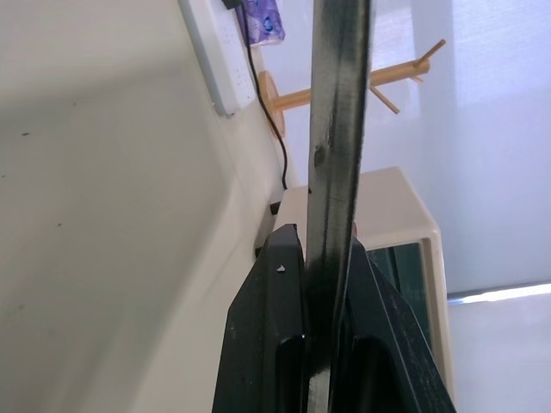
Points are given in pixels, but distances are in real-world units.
<question>How far is the spot at (439, 289) from the spot at (87, 359)? Round it.</question>
<answer>12 inches</answer>
<question>How far off is the spot at (151, 339) from whoever took this picture? Round it.</question>
<answer>7 inches</answer>
<question>In three-dimensional space, how far apart are the spot at (267, 265) and the spot at (151, 339)? Round it.</question>
<answer>5 inches</answer>
<question>Need depth of the spot at (267, 265) from the camera. Round it.</question>
<answer>3 inches</answer>
<question>The spot at (439, 289) is how far from the camera? Round it.</question>
<answer>13 inches</answer>
<question>Compute the depth of the spot at (270, 153) in camera coordinates. Round it.</question>
<answer>23 inches</answer>
